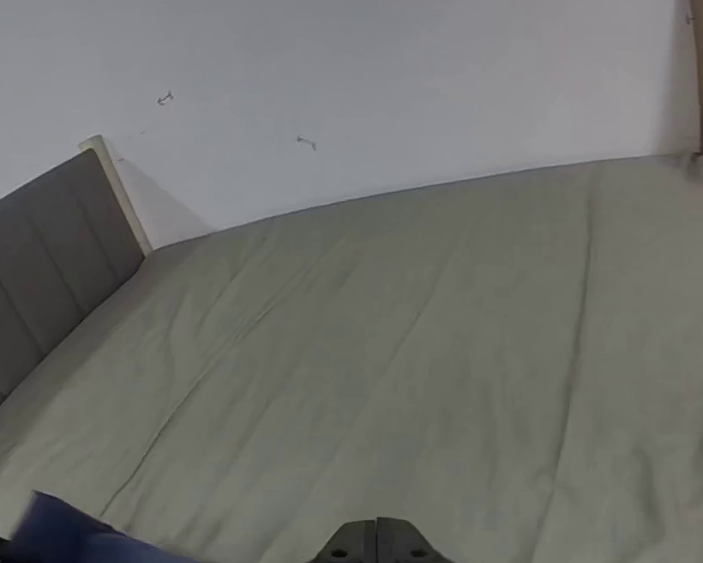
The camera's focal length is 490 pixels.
How far back from the lens is the point at x=327, y=189? Reply in plain English. The point at x=327, y=189 has a depth from the camera of 120.5 centimeters.
Which one is more in the foreground, the point at x=213, y=138 or the point at x=9, y=271? Reply in plain English. Of the point at x=213, y=138 and the point at x=9, y=271, the lower depth value goes to the point at x=9, y=271.
How far away from the viewer does the point at x=678, y=366 sit? Reply in plain English. The point at x=678, y=366 is at a depth of 42.6 centimeters.
